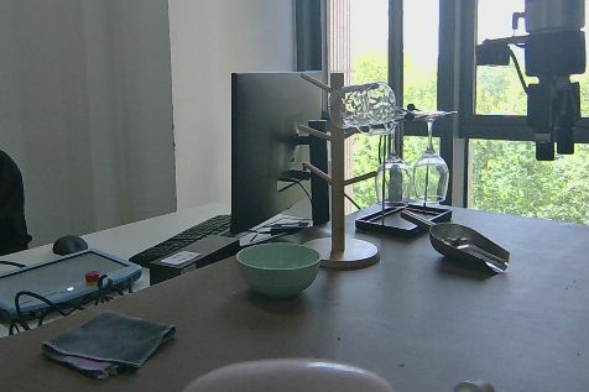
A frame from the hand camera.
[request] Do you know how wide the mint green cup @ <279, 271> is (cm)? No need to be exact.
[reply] ~12 cm
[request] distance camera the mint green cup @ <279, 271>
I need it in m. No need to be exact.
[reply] ~0.85 m
